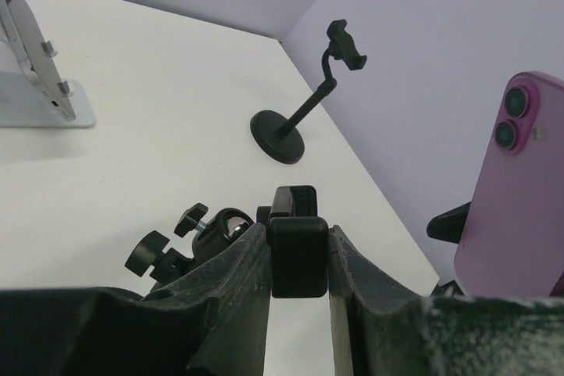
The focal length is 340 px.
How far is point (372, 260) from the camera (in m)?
0.615
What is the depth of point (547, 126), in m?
0.148
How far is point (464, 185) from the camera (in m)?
0.728
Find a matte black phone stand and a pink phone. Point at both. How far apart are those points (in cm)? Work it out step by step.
Matte black phone stand: at (276, 135), depth ≈ 59.7 cm
Pink phone: at (555, 184), depth ≈ 14.7 cm
Offset in the image plane ≈ 19.2 cm
Depth offset = 59.7 - 14.7 = 45.0 cm
Straight-line distance = √(offset in the image plane² + depth offset²) = √(19.2² + 45.0²) = 48.9 cm
